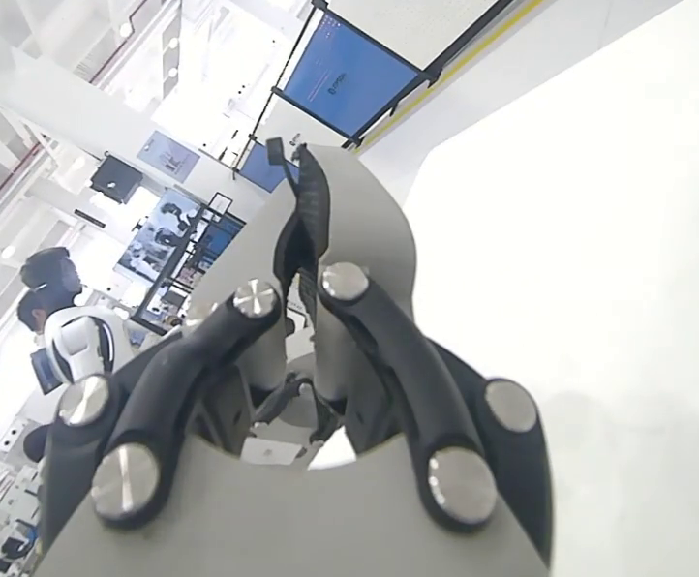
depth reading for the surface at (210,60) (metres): 5.51
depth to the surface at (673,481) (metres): 0.27
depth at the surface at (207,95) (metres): 5.60
